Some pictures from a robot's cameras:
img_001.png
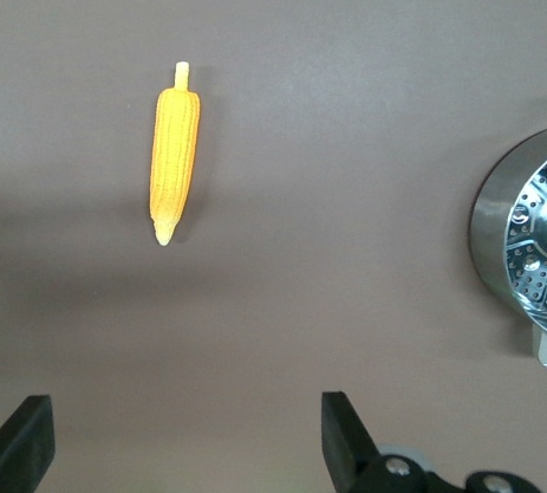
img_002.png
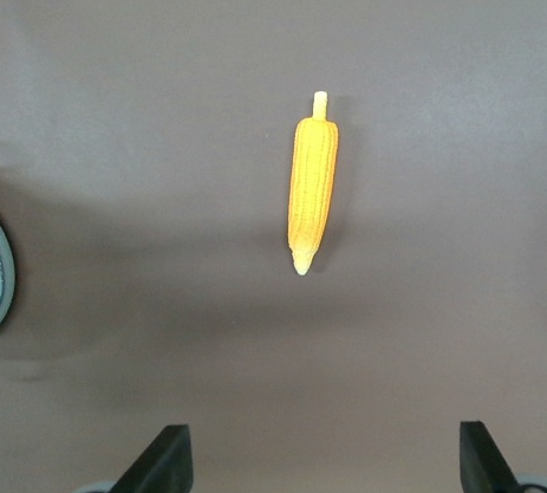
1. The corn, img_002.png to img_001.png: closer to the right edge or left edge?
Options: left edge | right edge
left edge
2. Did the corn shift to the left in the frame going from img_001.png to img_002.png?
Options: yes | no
no
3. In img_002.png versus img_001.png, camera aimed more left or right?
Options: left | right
left
